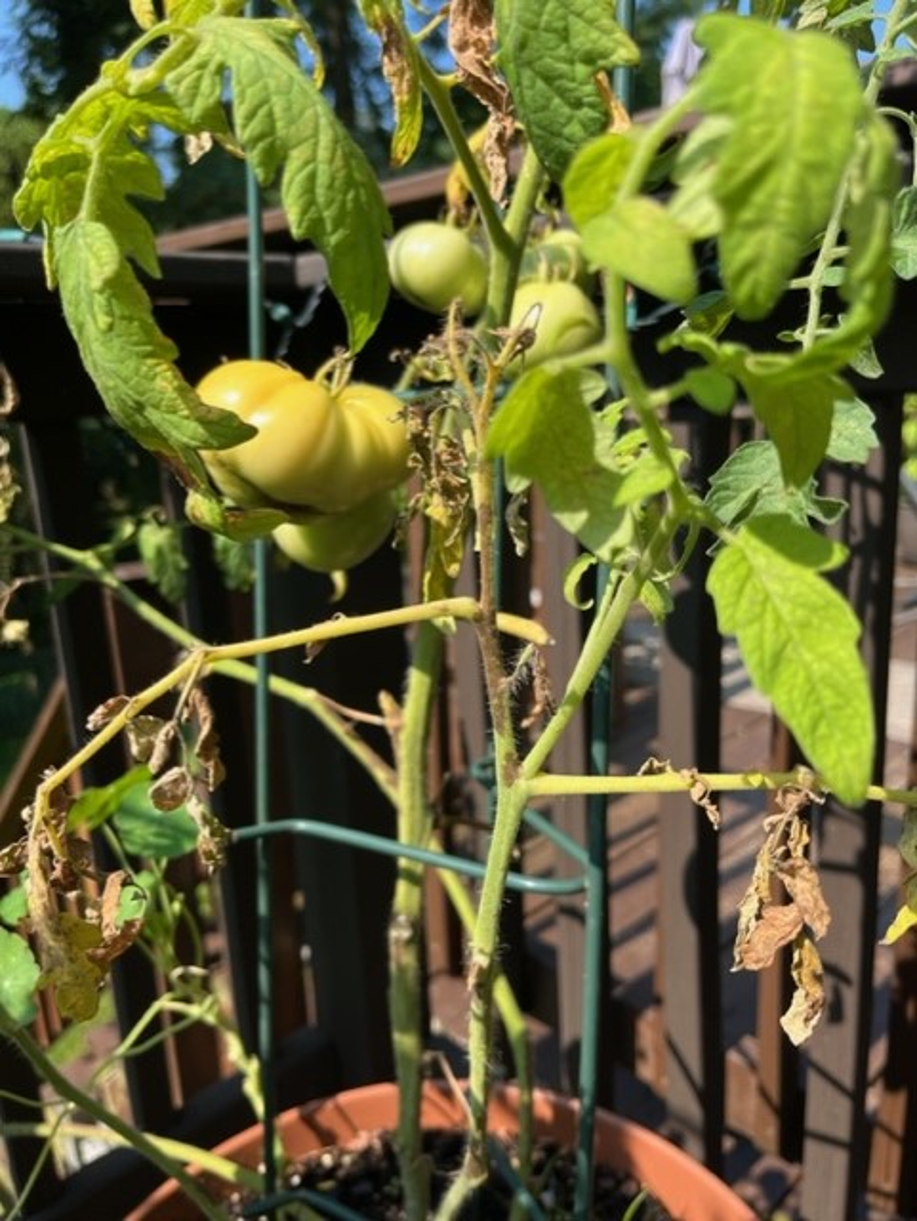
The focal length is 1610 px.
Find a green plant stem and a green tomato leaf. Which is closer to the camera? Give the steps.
Green plant stem: at (246, 651), depth ≈ 54.6 cm
Green tomato leaf: at (294, 151), depth ≈ 47.8 cm
Compare the depths: 47.8 < 54.6
Closer: green tomato leaf
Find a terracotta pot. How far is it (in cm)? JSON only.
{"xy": [447, 1113], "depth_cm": 92.5}
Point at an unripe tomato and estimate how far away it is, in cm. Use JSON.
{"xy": [305, 439], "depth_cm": 67.5}
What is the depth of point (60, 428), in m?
0.91
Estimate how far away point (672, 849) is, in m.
1.05
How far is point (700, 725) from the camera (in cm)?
99.1
